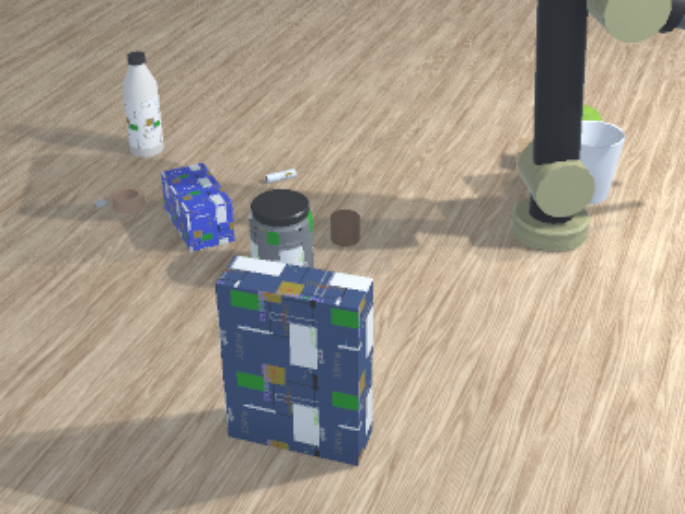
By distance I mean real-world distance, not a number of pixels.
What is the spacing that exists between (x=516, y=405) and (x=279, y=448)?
0.929 feet

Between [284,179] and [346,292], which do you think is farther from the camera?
[284,179]

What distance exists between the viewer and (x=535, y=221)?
147.8cm

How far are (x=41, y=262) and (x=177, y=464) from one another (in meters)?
0.474

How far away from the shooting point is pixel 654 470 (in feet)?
3.688

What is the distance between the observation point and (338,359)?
1049mm

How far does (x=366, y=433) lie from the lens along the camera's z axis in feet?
3.743

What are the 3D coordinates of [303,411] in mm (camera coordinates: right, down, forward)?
(-42, 166, 1104)

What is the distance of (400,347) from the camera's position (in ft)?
4.251

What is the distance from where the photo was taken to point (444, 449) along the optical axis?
3.764ft

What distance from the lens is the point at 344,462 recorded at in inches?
44.42

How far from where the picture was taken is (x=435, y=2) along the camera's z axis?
2.346 meters

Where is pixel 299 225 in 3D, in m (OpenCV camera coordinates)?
(-0.057, -0.042, 1.362)

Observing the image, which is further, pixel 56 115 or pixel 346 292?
pixel 56 115

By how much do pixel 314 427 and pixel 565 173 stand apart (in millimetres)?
540

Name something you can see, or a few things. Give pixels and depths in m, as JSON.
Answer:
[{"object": "cylinder", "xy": [344, 227], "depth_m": 1.472}, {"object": "jar", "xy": [281, 227], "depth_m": 1.354}, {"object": "bottle", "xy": [142, 108], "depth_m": 1.678}, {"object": "box", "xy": [297, 357], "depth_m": 1.064}]

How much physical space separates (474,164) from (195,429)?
741 mm
